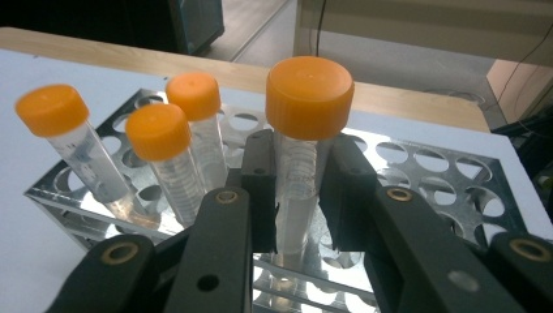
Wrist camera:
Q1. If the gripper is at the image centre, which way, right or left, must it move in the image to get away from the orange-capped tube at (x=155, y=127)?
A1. right

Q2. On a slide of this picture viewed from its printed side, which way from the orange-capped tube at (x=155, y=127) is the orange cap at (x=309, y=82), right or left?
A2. right

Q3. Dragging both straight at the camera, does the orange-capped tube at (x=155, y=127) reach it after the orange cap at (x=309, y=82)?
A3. yes

